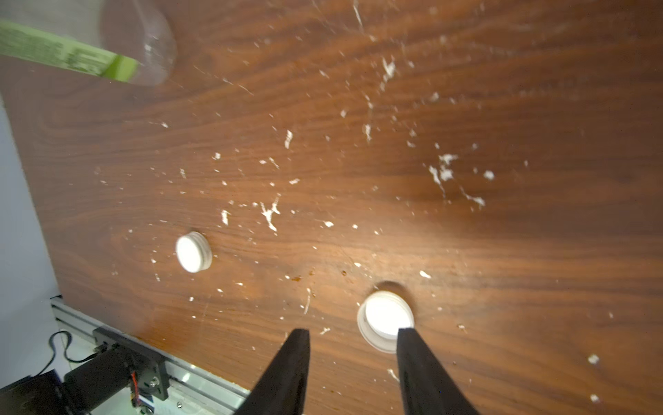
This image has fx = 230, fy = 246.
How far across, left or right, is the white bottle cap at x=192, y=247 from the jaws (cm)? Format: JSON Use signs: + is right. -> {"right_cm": -16.2}
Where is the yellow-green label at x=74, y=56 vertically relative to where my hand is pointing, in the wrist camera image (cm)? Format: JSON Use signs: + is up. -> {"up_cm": 10.5}
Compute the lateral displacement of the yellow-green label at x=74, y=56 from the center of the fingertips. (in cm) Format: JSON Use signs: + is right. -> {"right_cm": -20.8}
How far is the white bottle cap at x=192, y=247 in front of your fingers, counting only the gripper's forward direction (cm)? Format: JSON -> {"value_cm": 14.0}
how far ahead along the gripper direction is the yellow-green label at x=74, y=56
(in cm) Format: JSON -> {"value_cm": 14.4}
